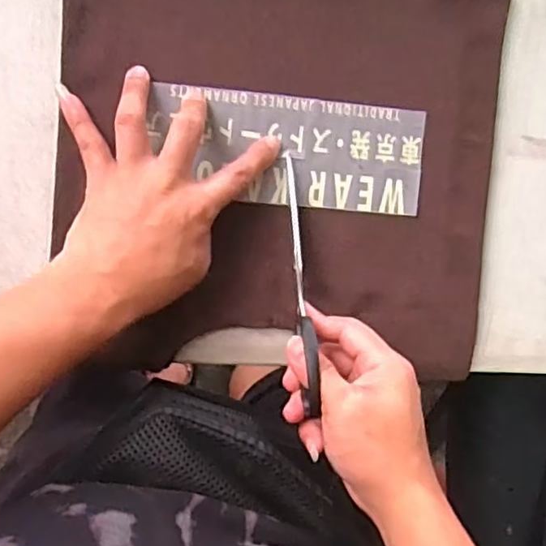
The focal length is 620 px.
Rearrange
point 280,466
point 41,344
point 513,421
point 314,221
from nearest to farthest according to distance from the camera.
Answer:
point 41,344 < point 280,466 < point 314,221 < point 513,421

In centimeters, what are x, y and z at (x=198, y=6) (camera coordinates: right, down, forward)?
(-5.3, -18.9, 43.9)

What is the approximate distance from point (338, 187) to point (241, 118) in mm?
87

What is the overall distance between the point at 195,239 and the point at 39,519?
7.15 inches

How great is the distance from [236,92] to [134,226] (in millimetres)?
132

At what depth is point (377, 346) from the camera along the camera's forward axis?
0.40 meters

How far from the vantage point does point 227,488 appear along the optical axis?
1.304 ft

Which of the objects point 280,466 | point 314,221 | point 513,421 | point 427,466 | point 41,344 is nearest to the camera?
point 41,344

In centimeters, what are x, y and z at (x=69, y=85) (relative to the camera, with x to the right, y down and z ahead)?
(-13.9, -12.8, 42.1)

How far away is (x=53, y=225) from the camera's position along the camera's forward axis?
43.0 centimetres

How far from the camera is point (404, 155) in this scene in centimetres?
46.2

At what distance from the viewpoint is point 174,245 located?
0.39 metres

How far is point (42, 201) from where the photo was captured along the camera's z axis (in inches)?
16.93

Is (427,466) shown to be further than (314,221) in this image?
No

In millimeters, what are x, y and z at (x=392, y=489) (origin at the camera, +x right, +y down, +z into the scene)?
(68, 124, 361)

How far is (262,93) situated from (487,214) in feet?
0.63

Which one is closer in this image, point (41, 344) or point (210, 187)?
point (41, 344)

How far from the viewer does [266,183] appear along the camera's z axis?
1.485 feet

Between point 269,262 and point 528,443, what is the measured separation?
48.1 cm

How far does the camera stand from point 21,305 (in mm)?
341

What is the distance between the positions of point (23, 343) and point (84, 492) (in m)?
0.09

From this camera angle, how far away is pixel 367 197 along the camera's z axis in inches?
18.19
